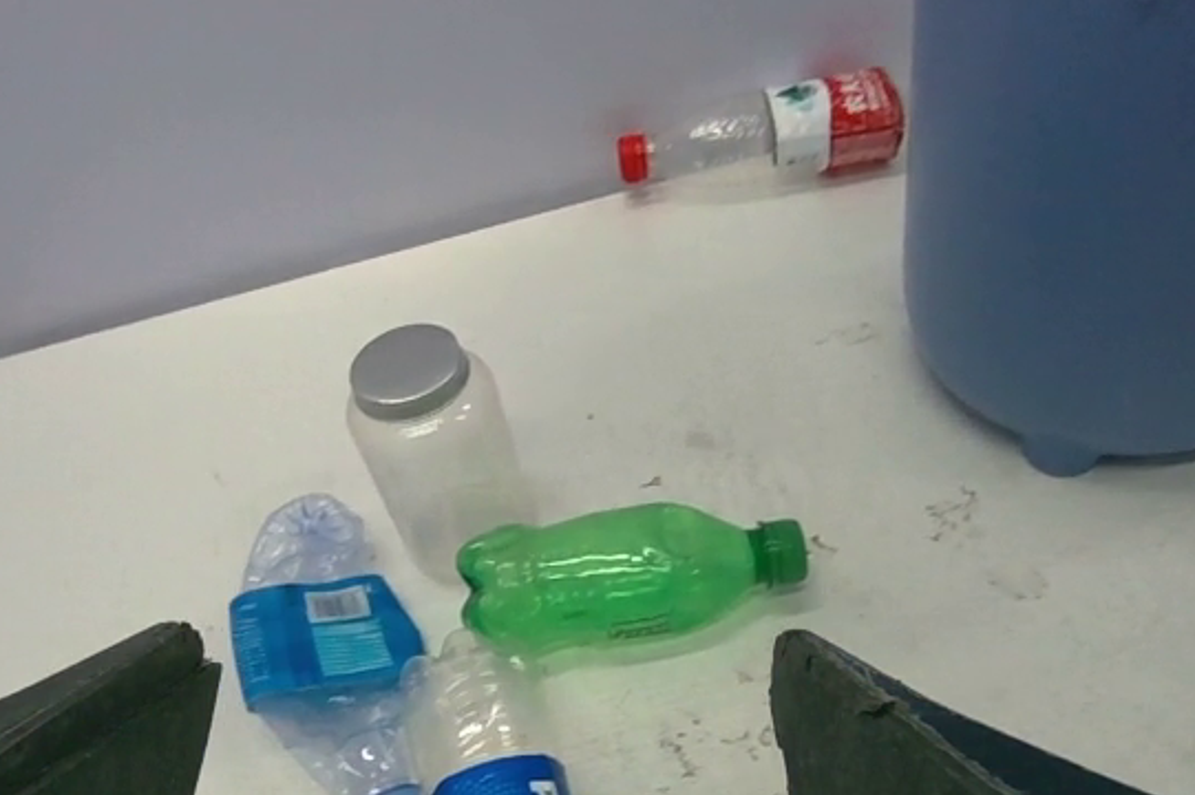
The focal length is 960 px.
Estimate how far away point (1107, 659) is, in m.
0.410
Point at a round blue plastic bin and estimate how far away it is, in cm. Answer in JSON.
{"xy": [1182, 151], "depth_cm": 32.1}
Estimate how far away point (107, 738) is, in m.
0.112
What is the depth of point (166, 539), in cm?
57.2
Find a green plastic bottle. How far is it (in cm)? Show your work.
Location: (624, 575)
Endpoints: (470, 598), (804, 547)
Size in pixels = sqrt((804 - 470)**2 + (598 - 547)**2) = 338 px
Real size ~ 15.3 cm
Depth = focal length * real size / size in pixels = 960 * 15.3 / 338 = 43.5 cm
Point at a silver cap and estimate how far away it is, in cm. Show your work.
Location: (409, 372)
Endpoints: (351, 391), (464, 353)
Size in pixels = sqrt((464 - 351)**2 + (391 - 353)**2) = 119 px
Real size ~ 5.3 cm
Depth = focal length * real size / size in pixels = 960 * 5.3 / 119 = 42.8 cm
